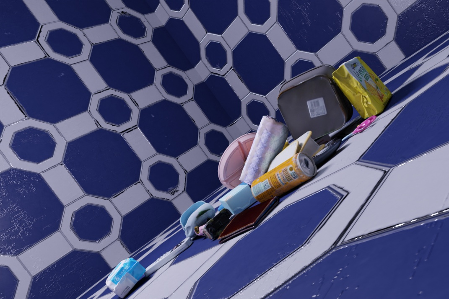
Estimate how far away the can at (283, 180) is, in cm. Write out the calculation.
Edge pixels: (253, 196), (313, 160)
Physical size across the line of sight ≈ 14.8 cm
Size in the image = sqrt((313 - 253)^2 + (196 - 160)^2) = 70 px
Focal length ≈ 380 px
Distance = focal length * physical size / size in the image = 380 * 14.8 / 70 = 80.3 cm
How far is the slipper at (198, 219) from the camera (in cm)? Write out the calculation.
Edge pixels: (212, 206), (185, 235)
Physical size across the line of sight ≈ 11.4 cm
Size in the image = sqrt((212 - 185)^2 + (235 - 206)^2) = 40 px
Distance = focal length * physical size / size in the image = 380 * 11.4 / 40 = 108.3 cm
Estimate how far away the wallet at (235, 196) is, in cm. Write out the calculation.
Edge pixels: (221, 206), (250, 186)
Physical size across the line of sight ≈ 11.2 cm
Size in the image = sqrt((250 - 221)^2 + (206 - 186)^2) = 35 px
Distance = focal length * physical size / size in the image = 380 * 11.2 / 35 = 121.6 cm
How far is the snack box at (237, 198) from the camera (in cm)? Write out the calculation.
Edge pixels: (223, 208), (250, 189)
Physical size across the line of sight ≈ 9.2 cm
Size in the image = sqrt((250 - 223)^2 + (208 - 189)^2) = 33 px
Distance = focal length * physical size / size in the image = 380 * 9.2 / 33 = 105.9 cm
